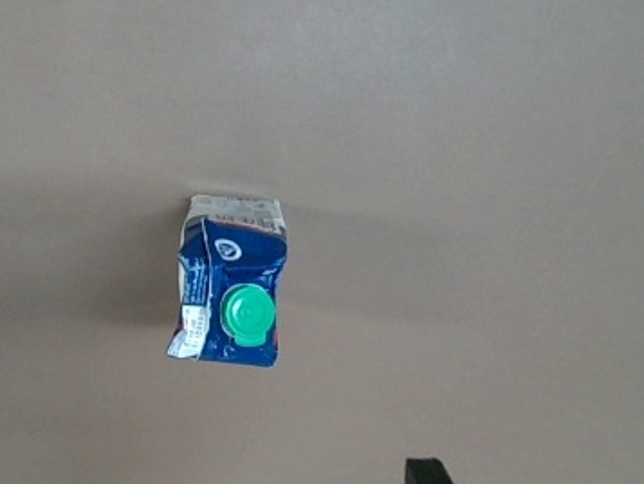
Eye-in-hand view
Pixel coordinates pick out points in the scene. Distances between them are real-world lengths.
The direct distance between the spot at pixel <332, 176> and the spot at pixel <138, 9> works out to 213 mm.
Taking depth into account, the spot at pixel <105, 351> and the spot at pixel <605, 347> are 450 mm apart.
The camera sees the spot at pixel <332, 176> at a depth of 601 mm.
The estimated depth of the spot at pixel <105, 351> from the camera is 608 mm.
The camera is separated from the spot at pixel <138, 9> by 553 mm.
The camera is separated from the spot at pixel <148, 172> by 581 mm.
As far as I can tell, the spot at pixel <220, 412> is 633 mm from the camera.
